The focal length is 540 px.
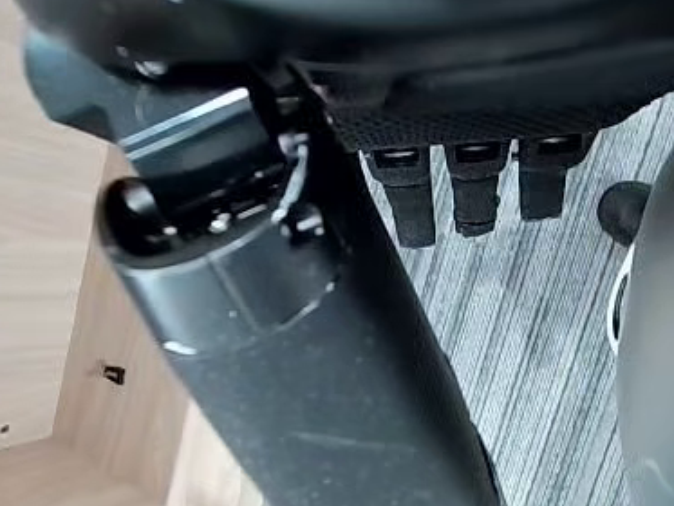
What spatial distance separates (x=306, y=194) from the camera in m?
0.065

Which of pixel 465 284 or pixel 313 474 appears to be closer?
pixel 313 474

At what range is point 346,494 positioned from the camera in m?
0.078

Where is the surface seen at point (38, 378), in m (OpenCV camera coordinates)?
(-0.363, 0.157, 0.720)

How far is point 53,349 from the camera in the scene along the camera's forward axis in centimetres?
72.1

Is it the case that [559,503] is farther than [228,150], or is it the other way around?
[559,503]

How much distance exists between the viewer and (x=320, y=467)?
0.247 feet

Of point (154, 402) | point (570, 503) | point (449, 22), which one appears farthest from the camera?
point (154, 402)

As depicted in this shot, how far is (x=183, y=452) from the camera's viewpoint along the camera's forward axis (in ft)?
2.153

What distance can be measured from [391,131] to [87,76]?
0.112 feet

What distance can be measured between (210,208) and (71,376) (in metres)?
0.759

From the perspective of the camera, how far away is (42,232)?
0.665 meters

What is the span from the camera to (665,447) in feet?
0.245

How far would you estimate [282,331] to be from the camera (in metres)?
0.067

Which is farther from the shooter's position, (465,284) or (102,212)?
(465,284)

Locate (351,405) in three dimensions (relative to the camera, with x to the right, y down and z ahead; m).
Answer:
(0.002, 0.021, 0.073)

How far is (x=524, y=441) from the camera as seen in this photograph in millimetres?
528

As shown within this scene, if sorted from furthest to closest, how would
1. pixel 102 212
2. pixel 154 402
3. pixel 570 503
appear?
pixel 154 402 > pixel 570 503 > pixel 102 212

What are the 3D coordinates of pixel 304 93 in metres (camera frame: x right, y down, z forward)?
(-0.003, -0.018, 0.064)

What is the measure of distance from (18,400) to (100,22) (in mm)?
770

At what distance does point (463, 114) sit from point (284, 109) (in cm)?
2.2

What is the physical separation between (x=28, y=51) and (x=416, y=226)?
11.3 centimetres

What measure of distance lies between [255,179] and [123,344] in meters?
0.686
